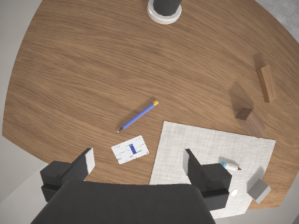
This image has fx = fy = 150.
fingertips to the marker at pixel (230, 166) = 39.3 cm
gripper approach offset of the block at pixel (250, 122) = 22.2 cm
L/R offset from the jaws to the block at pixel (250, 122) = right 29.1 cm
end effector tip to the pen at pixel (139, 115) distance = 24.0 cm
